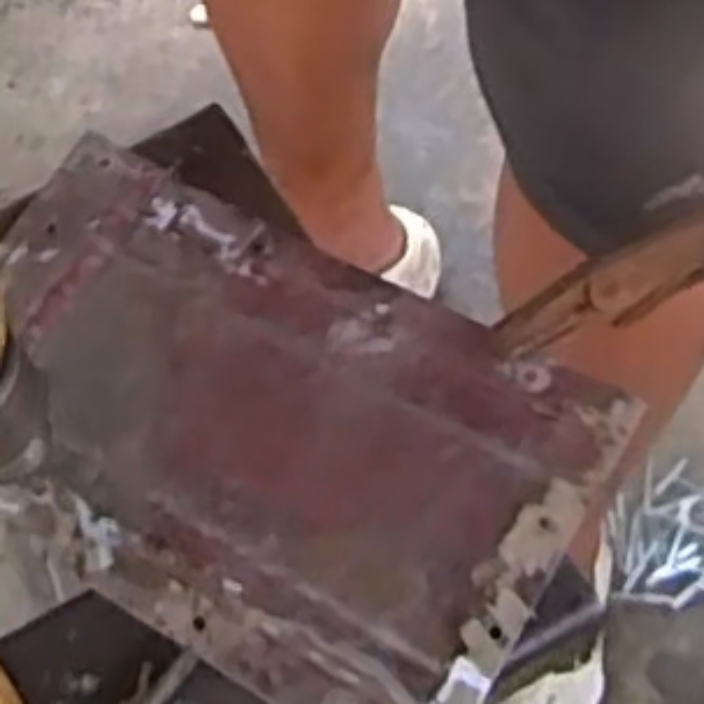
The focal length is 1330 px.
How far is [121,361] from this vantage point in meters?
0.527

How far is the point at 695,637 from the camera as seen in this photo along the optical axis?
3.271ft

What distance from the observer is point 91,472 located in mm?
508

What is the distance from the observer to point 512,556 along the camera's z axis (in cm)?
49.0

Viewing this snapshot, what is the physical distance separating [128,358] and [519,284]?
0.261 m

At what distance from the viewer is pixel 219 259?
0.545 metres

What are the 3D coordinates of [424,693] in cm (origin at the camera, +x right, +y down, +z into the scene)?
(2.3, 11.4, 47.3)

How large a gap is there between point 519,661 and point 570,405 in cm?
9.4

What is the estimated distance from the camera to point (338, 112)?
2.868ft

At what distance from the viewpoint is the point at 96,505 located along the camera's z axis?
0.503 m

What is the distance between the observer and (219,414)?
518mm

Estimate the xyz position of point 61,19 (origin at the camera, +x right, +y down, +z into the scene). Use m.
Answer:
(-0.275, -0.314, 1.221)

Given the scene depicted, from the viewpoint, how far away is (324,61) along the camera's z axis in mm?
821

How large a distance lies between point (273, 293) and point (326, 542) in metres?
0.103

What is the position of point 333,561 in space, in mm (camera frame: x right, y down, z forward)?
(-8, 74, 491)
